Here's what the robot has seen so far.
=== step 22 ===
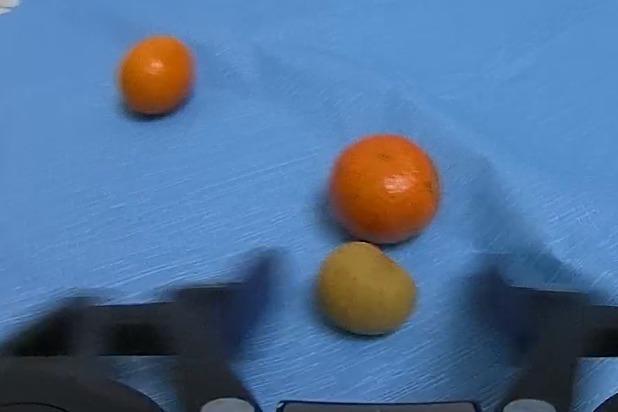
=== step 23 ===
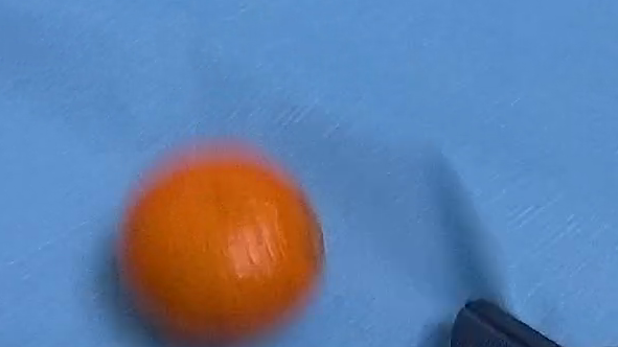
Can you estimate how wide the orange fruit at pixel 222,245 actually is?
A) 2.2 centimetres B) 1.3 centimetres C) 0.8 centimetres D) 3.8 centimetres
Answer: D
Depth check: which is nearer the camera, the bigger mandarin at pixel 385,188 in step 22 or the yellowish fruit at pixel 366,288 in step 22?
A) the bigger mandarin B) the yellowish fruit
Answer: B
